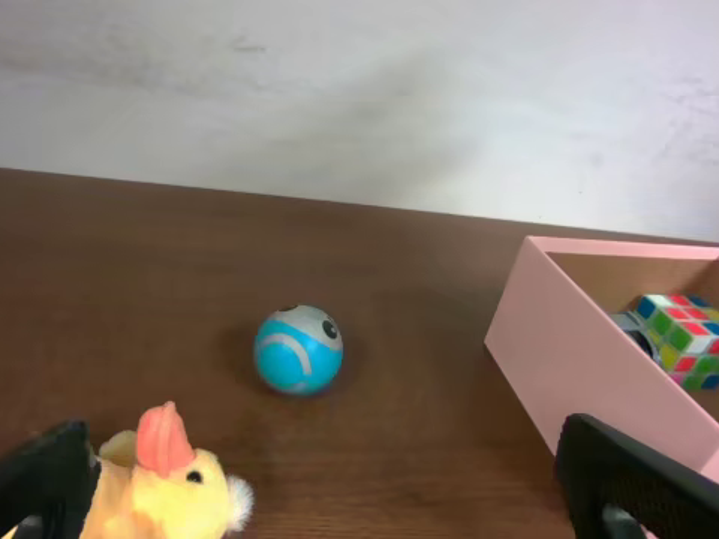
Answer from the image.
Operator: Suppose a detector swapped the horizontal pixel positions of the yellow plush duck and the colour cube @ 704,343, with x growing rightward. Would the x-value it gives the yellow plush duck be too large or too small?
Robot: Too large
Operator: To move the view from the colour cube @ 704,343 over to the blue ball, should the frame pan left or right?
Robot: Left
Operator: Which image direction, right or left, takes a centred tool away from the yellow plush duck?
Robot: Right
